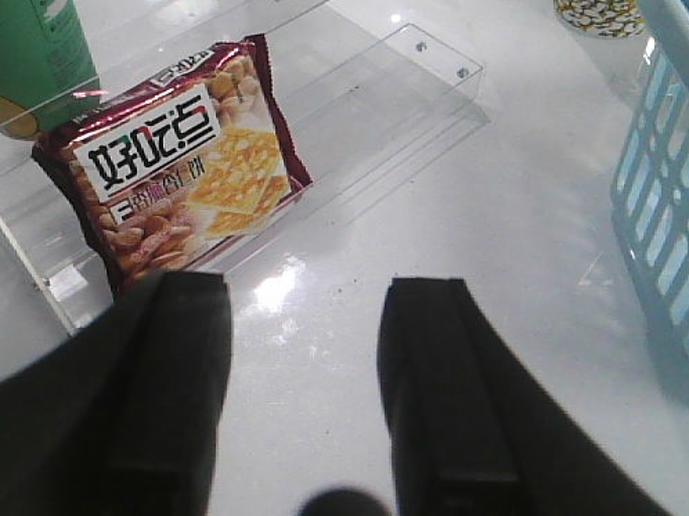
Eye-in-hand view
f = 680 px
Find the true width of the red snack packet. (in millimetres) 137
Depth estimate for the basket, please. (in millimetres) 348
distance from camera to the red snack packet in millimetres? 386
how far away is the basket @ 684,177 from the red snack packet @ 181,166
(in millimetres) 266
